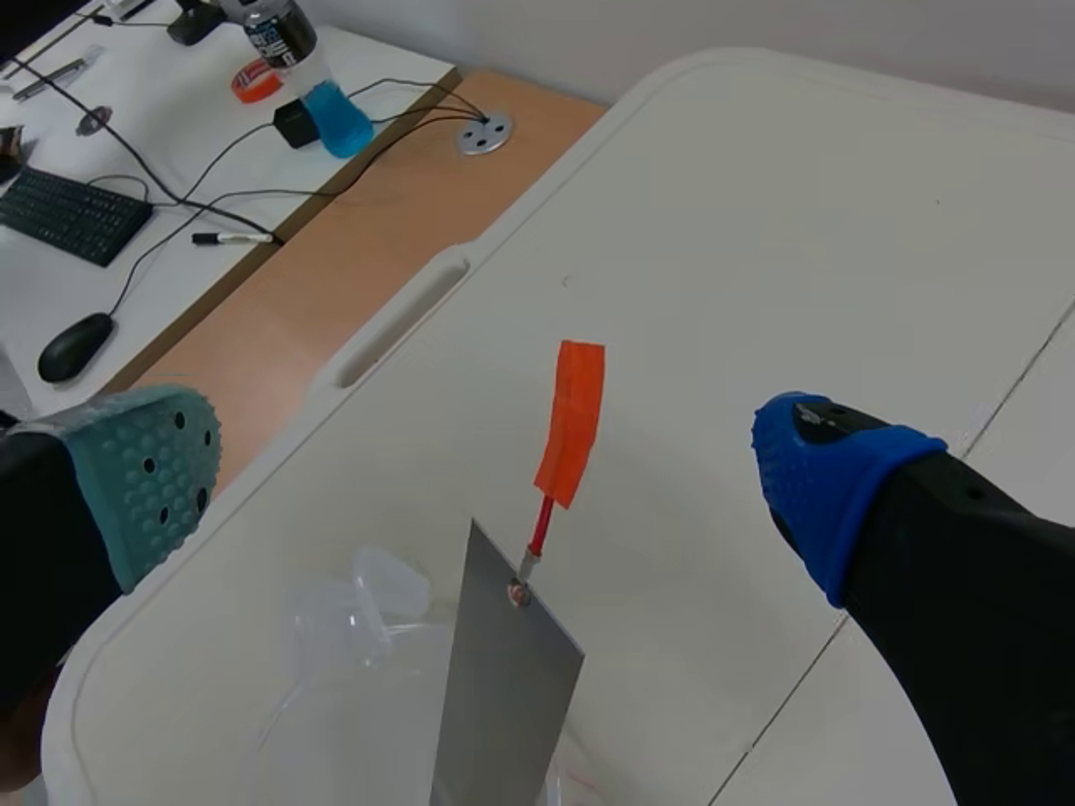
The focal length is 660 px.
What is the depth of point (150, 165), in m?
1.04
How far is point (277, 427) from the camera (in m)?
0.68
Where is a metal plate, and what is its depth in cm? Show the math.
Location: (479, 138)
Edge pixels: (457, 147), (511, 123)
Apparent span = √((511 - 457)² + (147 - 123)²) = 59 px
Actual span ≈ 7.3 cm
Depth = focal length × actual span / apparent span = 660 × 7.3 / 59 = 81.7 cm
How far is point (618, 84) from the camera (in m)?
0.74
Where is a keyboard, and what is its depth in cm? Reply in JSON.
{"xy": [84, 219], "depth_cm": 98.5}
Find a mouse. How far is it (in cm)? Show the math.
Location: (76, 345)
Edge pixels: (43, 379), (107, 314)
Apparent span = √((107 - 43)² + (379 - 314)²) = 91 px
Actual span ≈ 10.7 cm
Depth = focal length × actual span / apparent span = 660 × 10.7 / 91 = 77.6 cm
